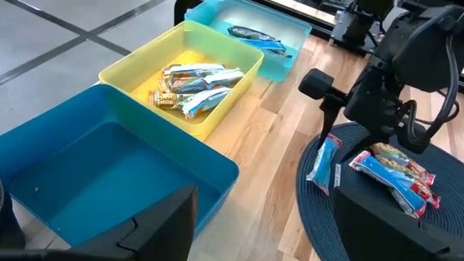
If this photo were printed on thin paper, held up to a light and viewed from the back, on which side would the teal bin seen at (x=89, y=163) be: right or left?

Right

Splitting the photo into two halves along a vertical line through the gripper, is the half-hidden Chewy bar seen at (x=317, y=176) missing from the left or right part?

Left

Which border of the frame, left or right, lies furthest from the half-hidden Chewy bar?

Left

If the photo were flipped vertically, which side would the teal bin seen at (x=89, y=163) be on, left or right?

Left

